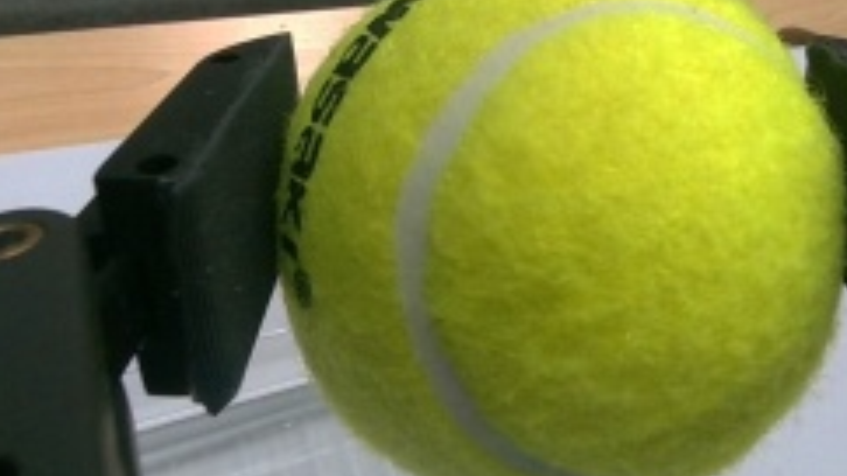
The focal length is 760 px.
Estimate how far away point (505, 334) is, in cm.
6.1
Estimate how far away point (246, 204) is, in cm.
8.6
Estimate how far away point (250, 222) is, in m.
0.09
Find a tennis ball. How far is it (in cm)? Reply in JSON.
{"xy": [565, 180], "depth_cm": 6.0}
